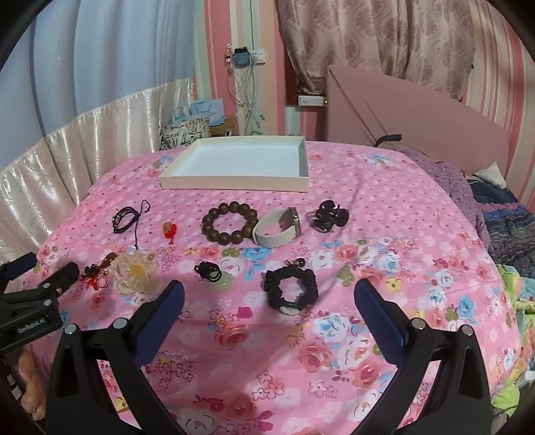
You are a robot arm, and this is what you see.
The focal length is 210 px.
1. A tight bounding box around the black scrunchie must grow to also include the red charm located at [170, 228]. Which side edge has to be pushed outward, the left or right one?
Left.
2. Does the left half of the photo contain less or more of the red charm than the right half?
More.
